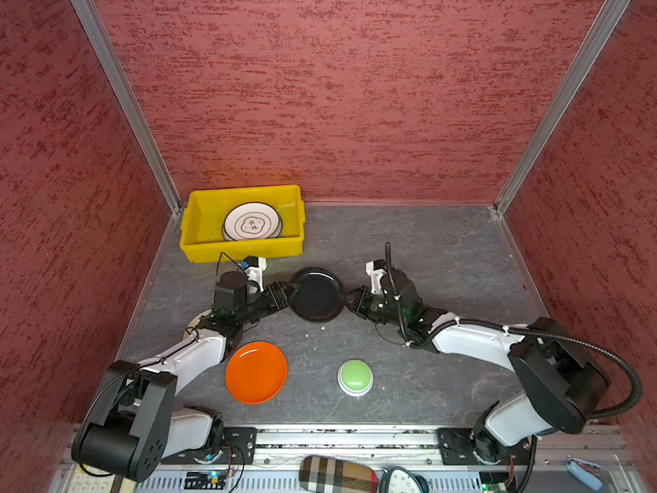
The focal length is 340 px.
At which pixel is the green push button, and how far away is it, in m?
(355, 377), 0.833 m
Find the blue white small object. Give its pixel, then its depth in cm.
(590, 473), 71.6 cm
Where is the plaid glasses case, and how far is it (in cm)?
(329, 476), 68.8 cm
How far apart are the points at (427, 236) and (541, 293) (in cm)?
38.6
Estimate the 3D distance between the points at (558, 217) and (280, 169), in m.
0.870
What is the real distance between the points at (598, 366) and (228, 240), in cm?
93.7
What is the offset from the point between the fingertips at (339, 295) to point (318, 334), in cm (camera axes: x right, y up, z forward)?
-5.6, -11.6, 5.7
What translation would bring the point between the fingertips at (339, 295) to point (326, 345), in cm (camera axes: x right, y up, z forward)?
-3.4, -13.9, 3.3
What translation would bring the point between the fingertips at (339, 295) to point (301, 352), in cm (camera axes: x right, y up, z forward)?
-9.9, -15.4, 2.2
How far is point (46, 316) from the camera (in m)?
0.689
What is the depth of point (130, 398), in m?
0.474
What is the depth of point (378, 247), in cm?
113.2
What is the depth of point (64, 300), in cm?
73.6
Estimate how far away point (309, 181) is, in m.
1.204
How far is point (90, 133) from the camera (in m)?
0.826
